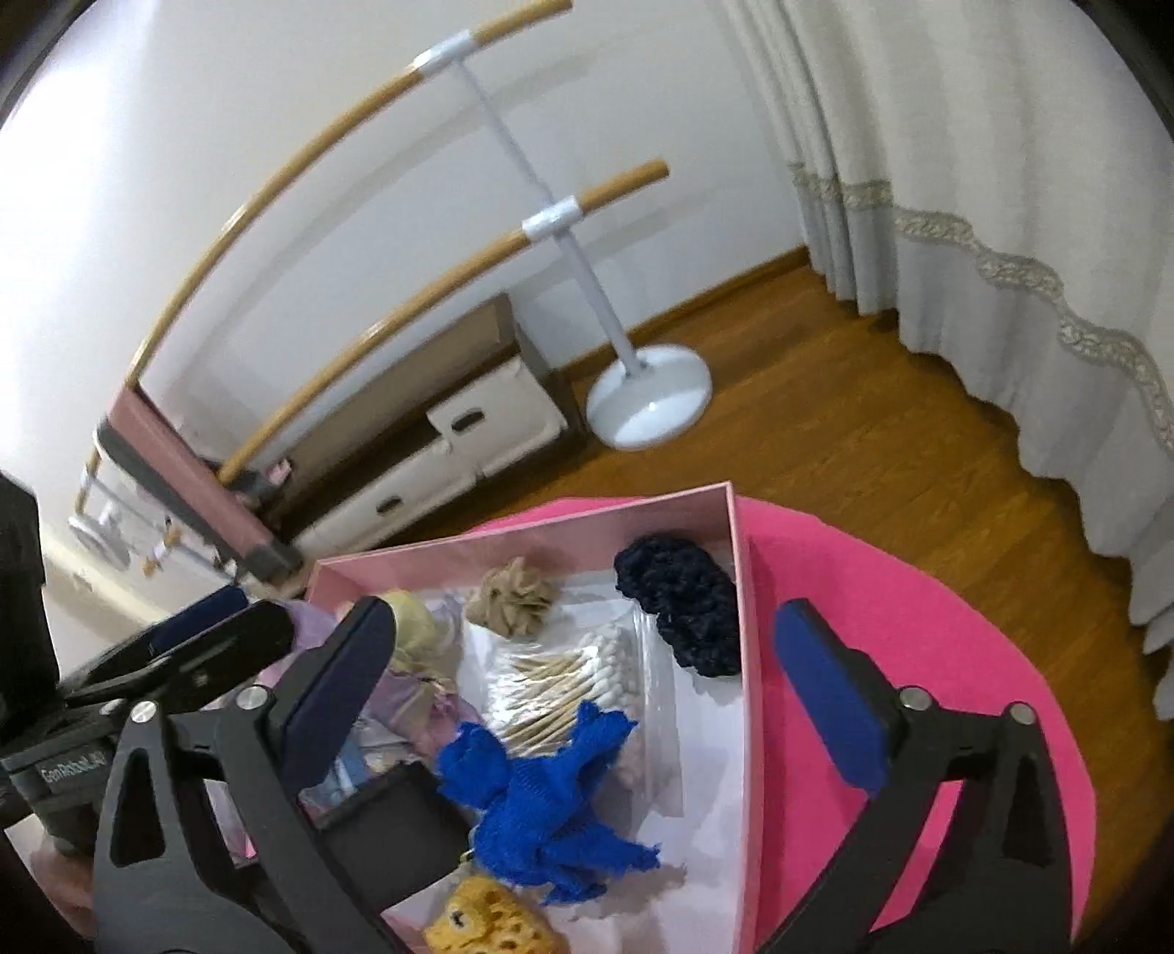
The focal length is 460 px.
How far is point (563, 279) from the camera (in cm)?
134.1
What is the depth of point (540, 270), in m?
1.305
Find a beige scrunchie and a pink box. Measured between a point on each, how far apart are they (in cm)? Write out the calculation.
Beige scrunchie: pixel (511, 604), depth ≈ 23.1 cm
Pink box: pixel (577, 544), depth ≈ 22.7 cm
Offset in the image plane ≈ 4.8 cm
Depth offset = 23.1 − 22.7 = 0.4 cm
Straight-line distance = √(offset in the image plane² + depth offset²) = √(4.8² + 0.4²) = 4.8 cm
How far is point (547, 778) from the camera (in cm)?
14.2
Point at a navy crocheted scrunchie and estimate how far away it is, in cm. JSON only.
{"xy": [674, 581], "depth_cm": 19.0}
